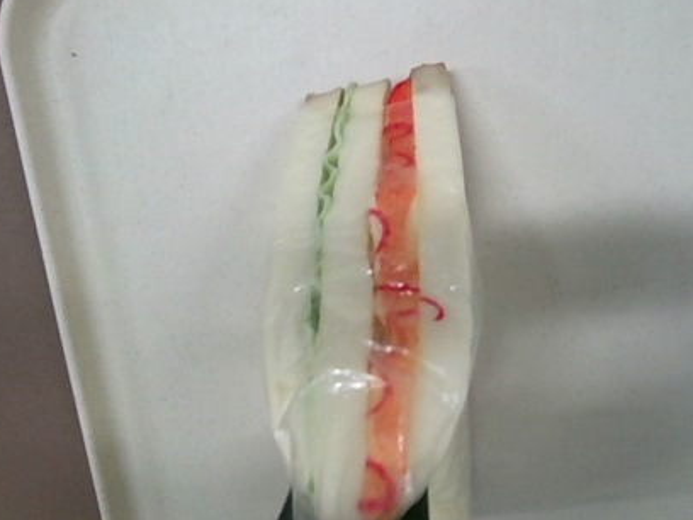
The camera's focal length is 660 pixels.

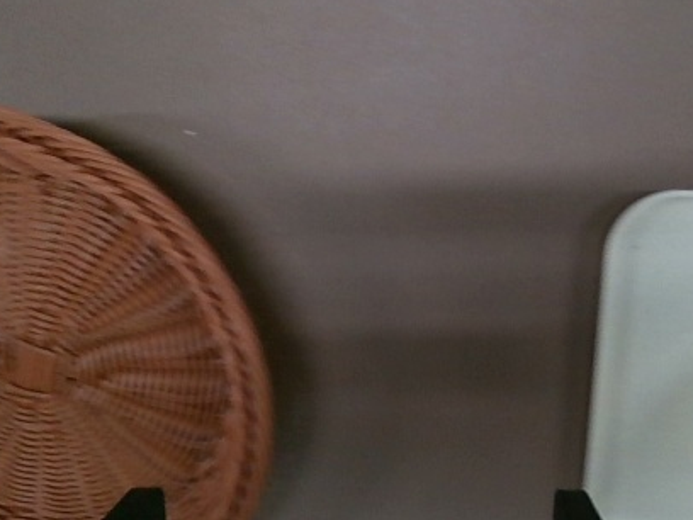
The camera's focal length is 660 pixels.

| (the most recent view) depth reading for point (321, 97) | 34.6 centimetres |
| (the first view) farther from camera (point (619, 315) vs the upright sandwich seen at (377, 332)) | point (619, 315) |
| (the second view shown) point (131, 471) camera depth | 40.4 centimetres |
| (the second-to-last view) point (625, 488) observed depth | 21.9 centimetres |
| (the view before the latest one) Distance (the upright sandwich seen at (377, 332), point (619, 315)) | 10.5 centimetres |
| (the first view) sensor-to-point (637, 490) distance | 21.8 centimetres |
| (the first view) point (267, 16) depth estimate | 21.3 centimetres |
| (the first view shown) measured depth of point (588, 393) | 21.5 centimetres |
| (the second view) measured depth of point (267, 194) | 36.2 centimetres |
